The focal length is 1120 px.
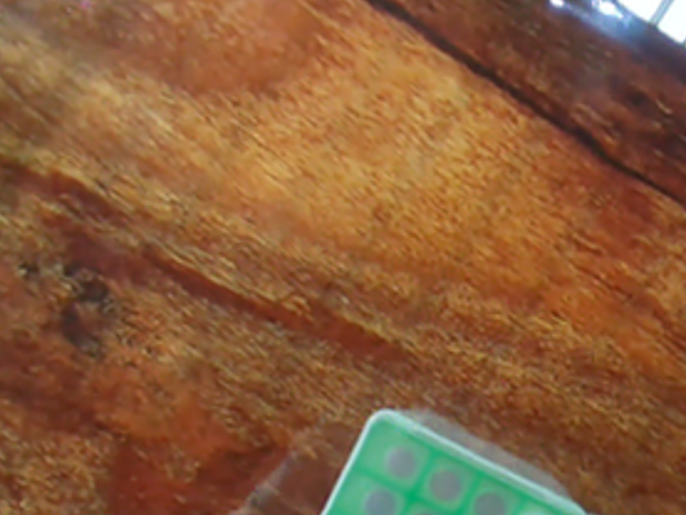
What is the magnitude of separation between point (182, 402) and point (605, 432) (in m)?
0.201

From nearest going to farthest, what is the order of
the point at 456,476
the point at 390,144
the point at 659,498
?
the point at 456,476, the point at 659,498, the point at 390,144

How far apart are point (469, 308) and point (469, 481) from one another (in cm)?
15.1

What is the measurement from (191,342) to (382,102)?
14.6 cm

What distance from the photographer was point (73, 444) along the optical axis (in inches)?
21.72

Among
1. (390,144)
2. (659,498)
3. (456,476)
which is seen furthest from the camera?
(390,144)

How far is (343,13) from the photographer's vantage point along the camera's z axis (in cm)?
55.0

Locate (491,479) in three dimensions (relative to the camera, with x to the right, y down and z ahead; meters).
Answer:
(0.052, 0.078, 0.387)

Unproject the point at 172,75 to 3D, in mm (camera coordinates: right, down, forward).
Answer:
(-80, -86, 559)

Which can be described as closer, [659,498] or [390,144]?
[659,498]

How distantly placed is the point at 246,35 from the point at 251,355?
0.501 feet

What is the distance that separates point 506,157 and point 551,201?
30 mm

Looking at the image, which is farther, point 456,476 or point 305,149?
point 305,149

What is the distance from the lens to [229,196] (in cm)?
55.0

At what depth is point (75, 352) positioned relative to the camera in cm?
55.5

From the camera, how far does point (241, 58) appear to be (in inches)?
21.85

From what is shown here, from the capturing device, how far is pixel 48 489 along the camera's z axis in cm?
55.2

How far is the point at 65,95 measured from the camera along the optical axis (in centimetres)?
56.6

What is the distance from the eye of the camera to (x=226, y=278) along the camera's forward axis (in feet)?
1.796

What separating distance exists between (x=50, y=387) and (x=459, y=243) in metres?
0.204

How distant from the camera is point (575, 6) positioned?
533 millimetres

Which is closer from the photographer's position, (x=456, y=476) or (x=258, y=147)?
(x=456, y=476)

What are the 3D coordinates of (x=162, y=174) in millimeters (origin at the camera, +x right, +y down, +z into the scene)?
(-84, -39, 556)
